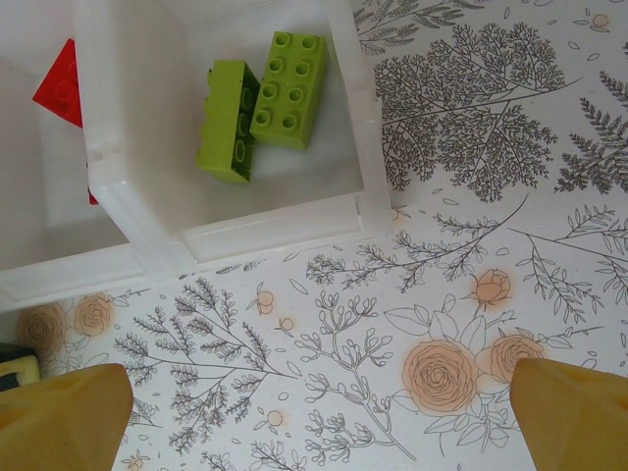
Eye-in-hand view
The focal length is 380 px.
Looking through the camera, the lime-green brick at (287, 110) is about 21.8 cm away.
Along the gripper's pointing direction, the red lego at (57, 93) lies ahead of the fingertips by 19.4 cm.
The up/down offset of the lime-green brick at (287, 110) from the tool axis, in the gripper's frame, is 4.4 cm up.
Lining up the fingers on the red lego at (57, 93) means moving them 16.8 cm left and 5.1 cm up.
To be in line with the lime-green brick at (287, 110), the fingertips should slide 1.7 cm left.
